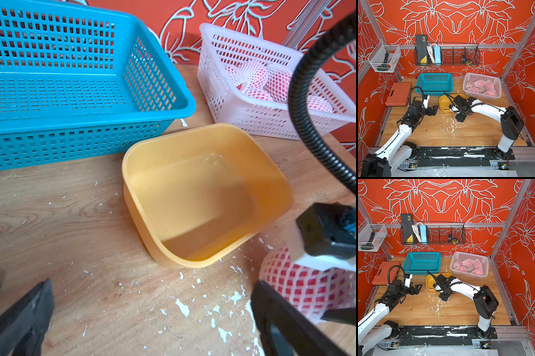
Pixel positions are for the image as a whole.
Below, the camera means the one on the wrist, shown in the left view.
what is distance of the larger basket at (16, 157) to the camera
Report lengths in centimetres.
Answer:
Approx. 24.5 cm
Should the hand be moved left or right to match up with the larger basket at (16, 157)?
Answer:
Left
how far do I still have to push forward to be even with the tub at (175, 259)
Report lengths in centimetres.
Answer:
Approx. 8.2 cm
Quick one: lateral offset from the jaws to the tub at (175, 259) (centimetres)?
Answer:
Right by 2.3 cm
